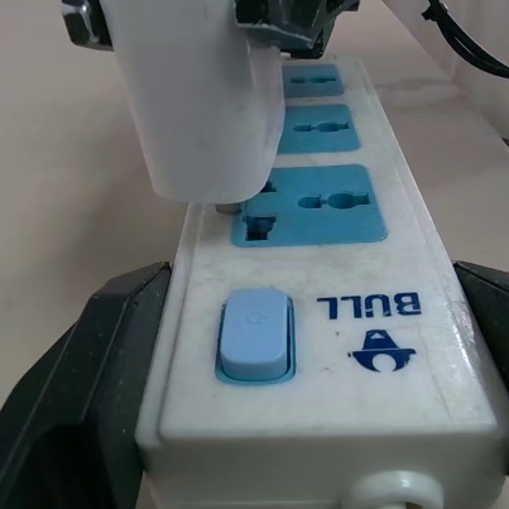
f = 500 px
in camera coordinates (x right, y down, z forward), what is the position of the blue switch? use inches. (0.0, 0.6, 3.1)
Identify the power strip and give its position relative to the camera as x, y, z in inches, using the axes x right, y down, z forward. (0.7, 1.0, 2.8)
